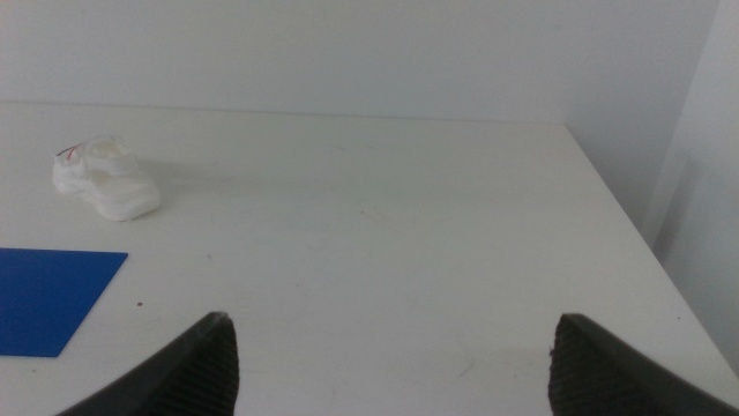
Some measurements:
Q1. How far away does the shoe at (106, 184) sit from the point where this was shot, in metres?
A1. Maybe 0.438 metres.

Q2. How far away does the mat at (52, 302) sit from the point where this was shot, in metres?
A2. Maybe 0.343 metres.

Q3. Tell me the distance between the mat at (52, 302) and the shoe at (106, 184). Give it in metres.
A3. 0.126 metres or so.

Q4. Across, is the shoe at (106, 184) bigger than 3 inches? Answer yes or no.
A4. no

